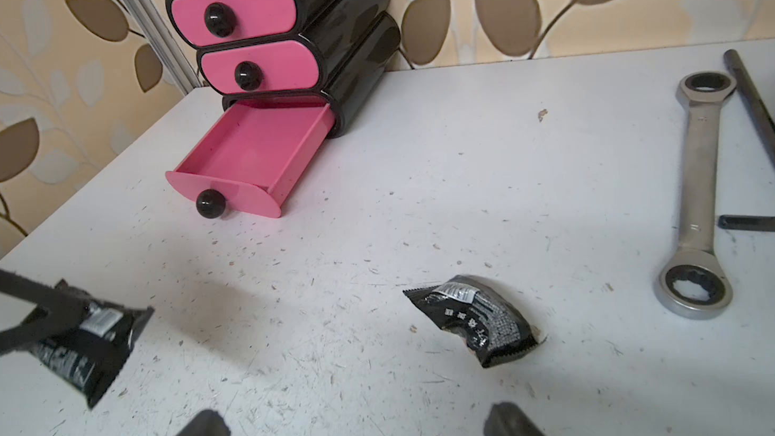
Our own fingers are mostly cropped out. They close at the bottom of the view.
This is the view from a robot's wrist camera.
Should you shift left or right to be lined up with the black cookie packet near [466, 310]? right
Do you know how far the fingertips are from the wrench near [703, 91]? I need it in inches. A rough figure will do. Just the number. 16
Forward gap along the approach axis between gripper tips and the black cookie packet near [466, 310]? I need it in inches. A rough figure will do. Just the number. 5
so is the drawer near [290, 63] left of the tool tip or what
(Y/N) Y.
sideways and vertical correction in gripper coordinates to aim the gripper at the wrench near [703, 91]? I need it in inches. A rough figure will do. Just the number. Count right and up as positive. (12, 2)
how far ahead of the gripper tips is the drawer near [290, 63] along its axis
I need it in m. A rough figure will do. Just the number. 0.36
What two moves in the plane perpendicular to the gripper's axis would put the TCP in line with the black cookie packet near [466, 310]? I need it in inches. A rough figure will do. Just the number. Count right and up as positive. (3, -2)
